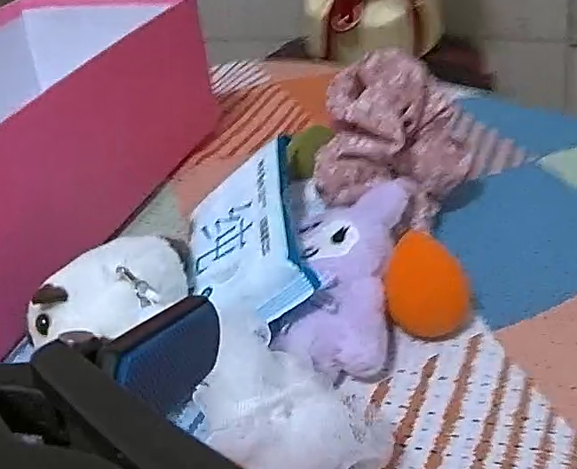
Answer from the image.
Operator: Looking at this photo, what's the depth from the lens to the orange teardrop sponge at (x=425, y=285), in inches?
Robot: The orange teardrop sponge at (x=425, y=285) sits about 11.7 inches away.
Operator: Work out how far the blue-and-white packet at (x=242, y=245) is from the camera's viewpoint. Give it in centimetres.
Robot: 32.2 centimetres from the camera.
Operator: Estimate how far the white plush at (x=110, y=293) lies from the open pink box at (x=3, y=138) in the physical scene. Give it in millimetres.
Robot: They're about 111 millimetres apart.
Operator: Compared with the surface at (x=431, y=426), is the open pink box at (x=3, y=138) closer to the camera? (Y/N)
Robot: N
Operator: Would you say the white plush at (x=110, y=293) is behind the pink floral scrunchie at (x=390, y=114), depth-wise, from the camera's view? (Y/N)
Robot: N
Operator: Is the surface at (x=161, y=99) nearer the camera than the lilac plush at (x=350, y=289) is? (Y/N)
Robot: N
